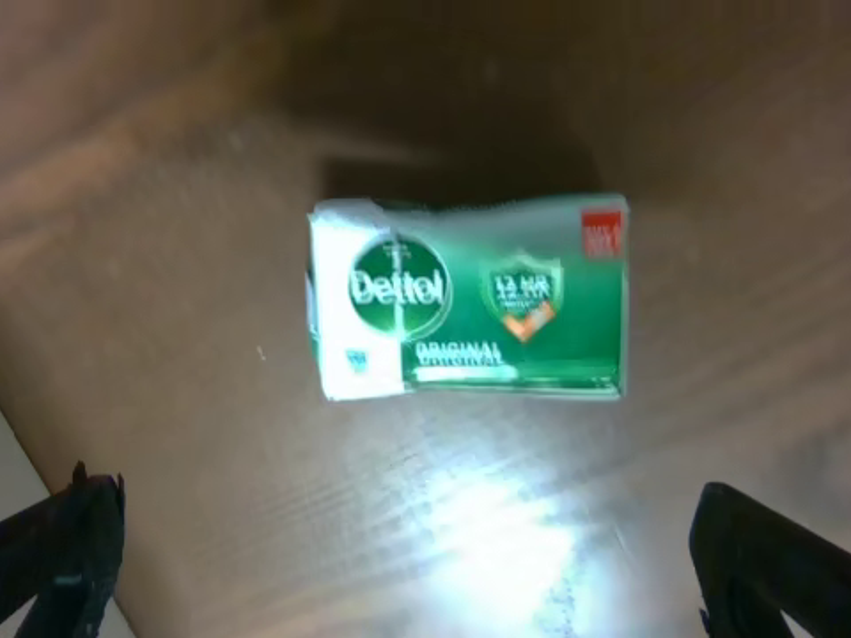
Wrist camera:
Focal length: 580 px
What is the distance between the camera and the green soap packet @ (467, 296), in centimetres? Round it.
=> 15
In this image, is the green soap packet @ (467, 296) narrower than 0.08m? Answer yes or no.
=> yes
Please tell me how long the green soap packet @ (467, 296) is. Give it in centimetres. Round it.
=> 9
